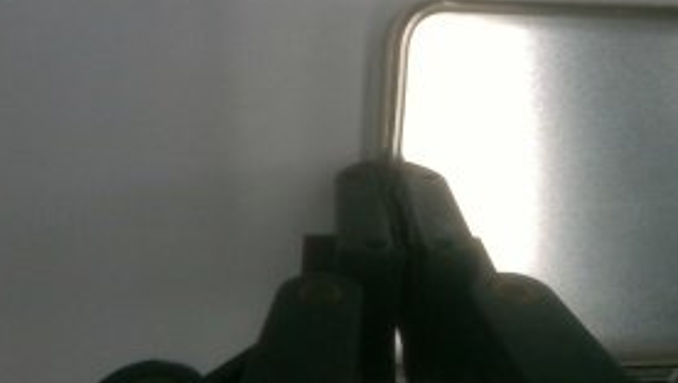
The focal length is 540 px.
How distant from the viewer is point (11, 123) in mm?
101

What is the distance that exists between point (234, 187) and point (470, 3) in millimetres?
60

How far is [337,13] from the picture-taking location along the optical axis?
0.339ft

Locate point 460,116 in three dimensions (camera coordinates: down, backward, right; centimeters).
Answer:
(-1.3, -9.2, 2.1)

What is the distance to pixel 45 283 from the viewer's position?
11.0cm

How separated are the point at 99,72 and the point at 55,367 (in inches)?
2.52

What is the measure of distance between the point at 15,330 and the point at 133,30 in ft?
0.22

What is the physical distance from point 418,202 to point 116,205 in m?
0.06

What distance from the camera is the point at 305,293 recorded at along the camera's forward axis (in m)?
0.07

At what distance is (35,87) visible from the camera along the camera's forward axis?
100mm

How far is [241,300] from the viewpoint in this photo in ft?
0.38

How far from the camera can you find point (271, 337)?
0.06 meters

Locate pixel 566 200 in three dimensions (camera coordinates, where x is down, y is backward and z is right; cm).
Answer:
(0.2, -9.6, 4.1)

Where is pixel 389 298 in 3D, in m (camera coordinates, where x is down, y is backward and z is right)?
(0.015, -0.075, 0.007)

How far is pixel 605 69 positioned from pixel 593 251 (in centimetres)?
3.9

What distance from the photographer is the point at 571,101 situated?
101 mm

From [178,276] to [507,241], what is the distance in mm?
67

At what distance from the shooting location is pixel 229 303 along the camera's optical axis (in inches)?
4.58
